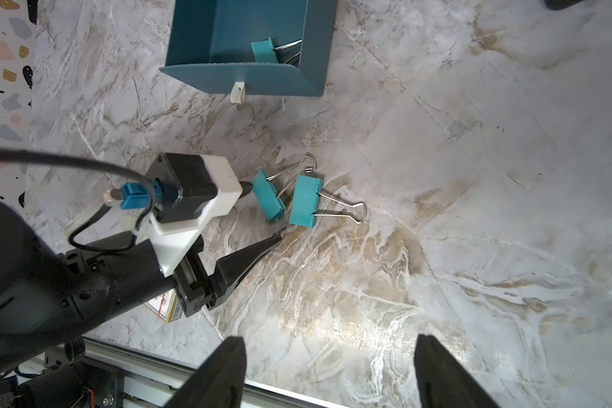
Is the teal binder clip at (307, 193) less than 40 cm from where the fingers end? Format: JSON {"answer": true}
